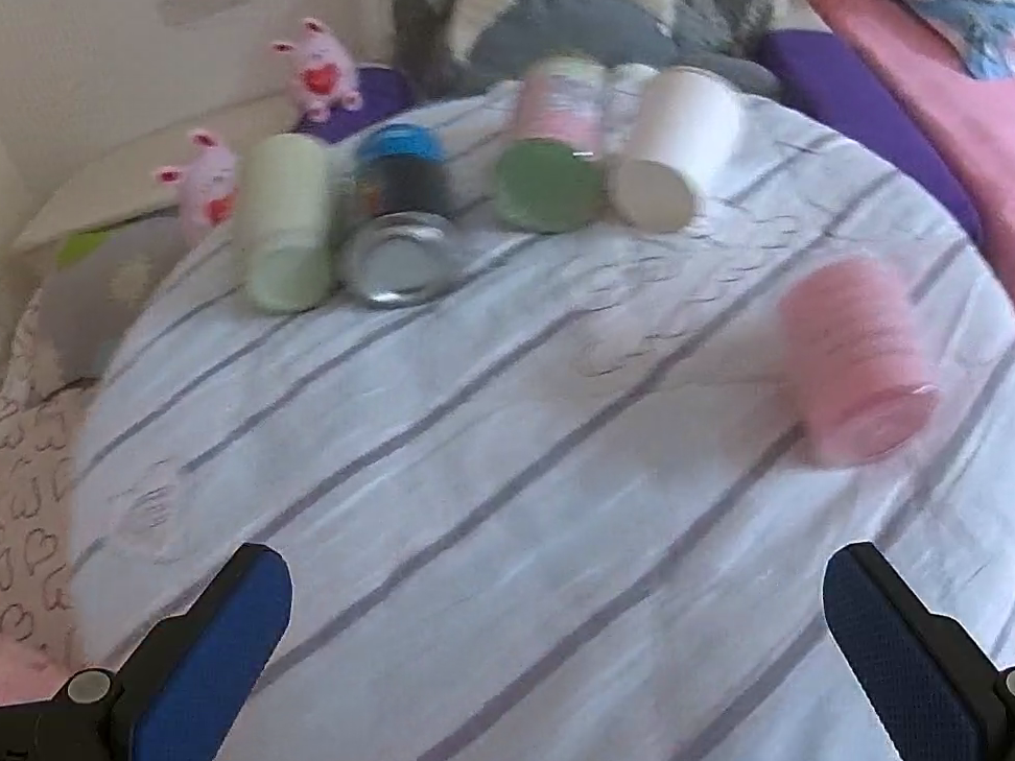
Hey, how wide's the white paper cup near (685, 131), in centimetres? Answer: 5.5 cm
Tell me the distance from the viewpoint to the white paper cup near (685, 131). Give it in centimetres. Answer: 33.9 cm
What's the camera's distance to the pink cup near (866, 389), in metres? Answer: 0.214 m
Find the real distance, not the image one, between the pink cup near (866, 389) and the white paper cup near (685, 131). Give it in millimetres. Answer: 192 mm
